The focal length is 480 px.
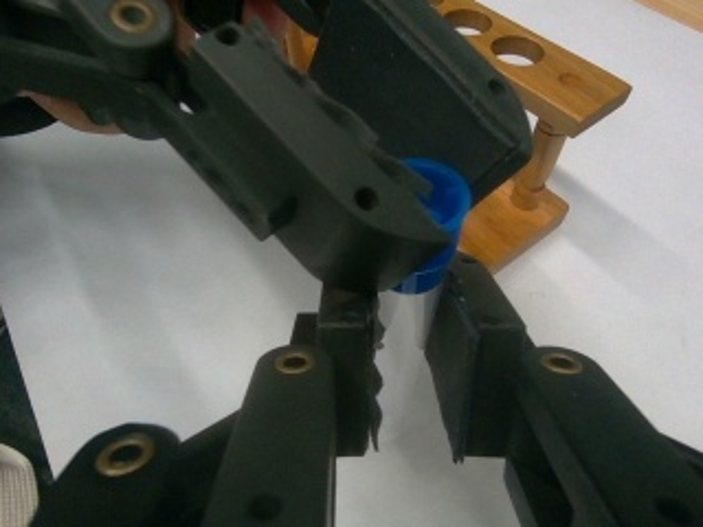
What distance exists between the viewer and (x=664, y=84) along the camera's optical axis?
329 mm

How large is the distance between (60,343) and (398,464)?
6.45 inches

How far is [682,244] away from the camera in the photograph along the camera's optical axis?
0.250 m

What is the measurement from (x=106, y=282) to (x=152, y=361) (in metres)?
0.055

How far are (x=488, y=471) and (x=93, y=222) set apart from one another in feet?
0.773

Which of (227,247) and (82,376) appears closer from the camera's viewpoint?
(82,376)

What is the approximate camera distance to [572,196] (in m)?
0.270

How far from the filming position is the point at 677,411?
0.655ft

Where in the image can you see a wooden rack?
(534, 99)

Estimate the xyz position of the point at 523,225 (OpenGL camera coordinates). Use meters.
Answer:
(0.086, 0.019, -0.239)

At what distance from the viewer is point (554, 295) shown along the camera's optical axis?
0.233 meters

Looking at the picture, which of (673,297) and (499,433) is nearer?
(499,433)

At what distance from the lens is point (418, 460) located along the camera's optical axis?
0.190 meters

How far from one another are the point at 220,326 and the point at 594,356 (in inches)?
6.77

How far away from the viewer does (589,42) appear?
0.359 m

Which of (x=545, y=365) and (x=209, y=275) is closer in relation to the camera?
(x=545, y=365)

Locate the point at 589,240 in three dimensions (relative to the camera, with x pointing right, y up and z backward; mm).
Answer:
(127, 12, -252)

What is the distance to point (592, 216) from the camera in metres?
0.262
